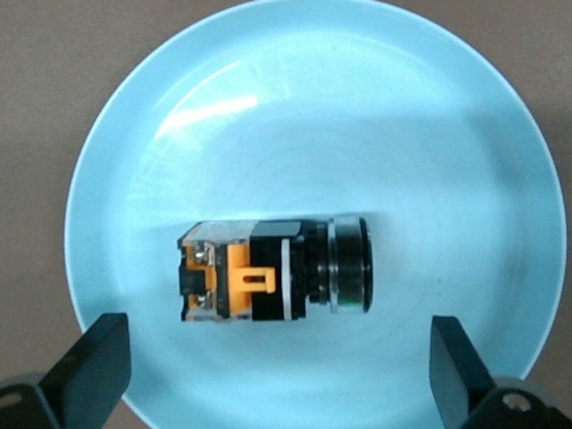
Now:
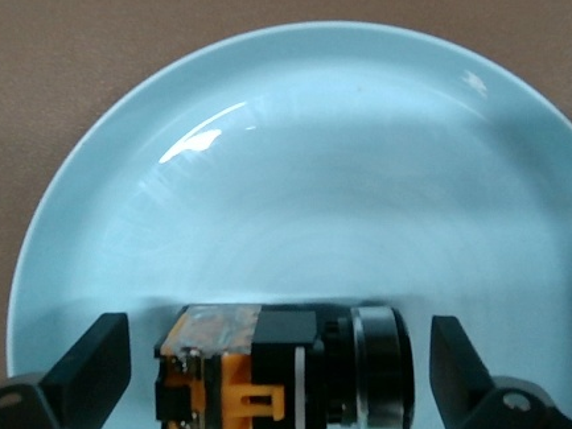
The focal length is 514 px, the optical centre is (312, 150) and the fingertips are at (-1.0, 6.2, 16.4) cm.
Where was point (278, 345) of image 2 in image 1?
[269, 238]
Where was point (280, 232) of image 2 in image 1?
[272, 163]
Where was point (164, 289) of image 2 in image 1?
[182, 210]
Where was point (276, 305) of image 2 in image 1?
[270, 220]
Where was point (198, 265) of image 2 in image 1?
[208, 191]
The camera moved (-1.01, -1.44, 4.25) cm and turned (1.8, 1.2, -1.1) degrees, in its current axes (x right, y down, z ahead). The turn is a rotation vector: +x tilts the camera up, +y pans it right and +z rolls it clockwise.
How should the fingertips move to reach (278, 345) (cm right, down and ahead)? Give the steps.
In image 1: (269, 238)
Lens distortion: small
Without the rotation = (269, 238) rotated by (-1.8, -1.2, 1.1) degrees = (256, 254)
Shift in y = 254 - 345 = -91 px
Pixels from centre = 254 - 150 = 104 px
Depth = (focal length * move down - pixels from centre * move ahead) / shift = (514 * (-1.44) - 104 * 4.25) / (-91) = (-740.16 - 442) / (-91) = -1182.16 / (-91) = 13.0 cm
Right of the camera = (x - centre x) * depth / focal length = (278 - 312) * 13.0 / 514 = -0.9 cm
Down from the camera = (y - centre y) * depth / focal length = (345 - 150) * 13.0 / 514 = 4.9 cm
From the fingertips = (right, down, depth) - fingertips = (-0.9, 4.9, 13.0) - (-1.0, 6.2, 16.4) = (0.1, -1.3, -3.4) cm
Is that point where the fingertips would close? maybe
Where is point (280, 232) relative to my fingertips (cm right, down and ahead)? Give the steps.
In image 1: (272, 163)
Lens distortion: small
Without the rotation = (272, 163) rotated by (-1.8, -1.2, 1.1) degrees = (261, 178)
Shift in y = 178 - 232 = -54 px
Pixels from centre = 178 - 150 = 28 px
Depth = (focal length * move down - pixels from centre * move ahead) / shift = (514 * (-1.44) - 28 * 4.25) / (-54) = (-740.16 - 119) / (-54) = -859.16 / (-54) = 15.9 cm
Right of the camera = (x - centre x) * depth / focal length = (280 - 312) * 15.9 / 514 = -1.0 cm
Down from the camera = (y - centre y) * depth / focal length = (232 - 150) * 15.9 / 514 = 2.5 cm
From the fingertips = (right, down, depth) - fingertips = (-1.0, 2.5, 15.9) - (-1.0, 6.2, 16.4) = (0.0, -3.7, -0.5) cm
Is that point where the fingertips would close? no
